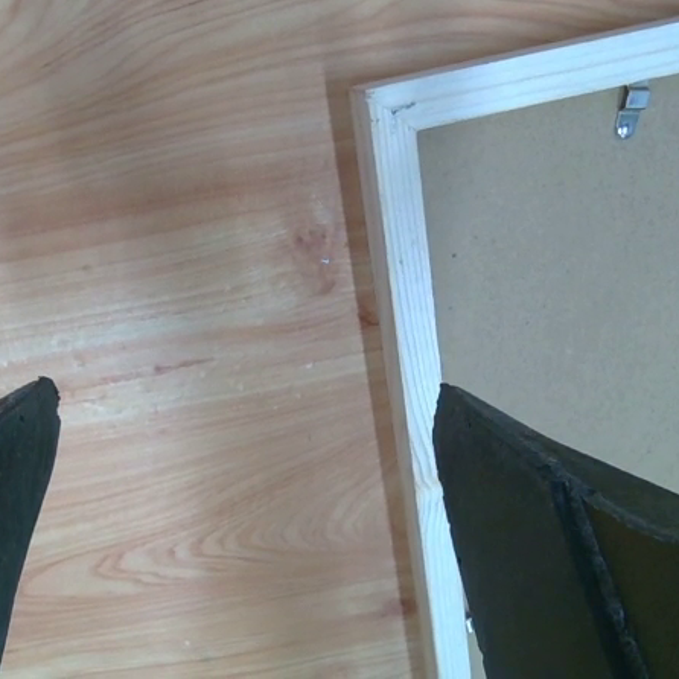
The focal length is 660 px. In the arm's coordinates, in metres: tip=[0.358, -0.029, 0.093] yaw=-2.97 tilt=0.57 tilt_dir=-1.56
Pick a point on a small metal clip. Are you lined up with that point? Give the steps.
Small metal clip: pixel (634, 92)
Spot straight below the gripper: (219, 293)
Gap right in the image ≈ 0.132 m
Gap up in the image ≈ 0.069 m
Image right, in the arm's axes = (cos(yaw), sin(yaw)) = (cos(-2.97), sin(-2.97)) = (-0.985, -0.171)
Image up, in the arm's axes = (-sin(yaw), cos(yaw)) = (0.171, -0.985)
Move = gap right · image right + gap up · image up = 0.132 · (-0.985, -0.171) + 0.069 · (0.171, -0.985) = (-0.118, -0.091) m
Target = tip + move = (0.358, -0.029) + (-0.118, -0.091) = (0.240, -0.120) m
Length of the move = √((-0.118)² + (-0.091)²) = 0.149 m
Lined up (within 0.02 m)? 0.149 ≥ 0.02, so no
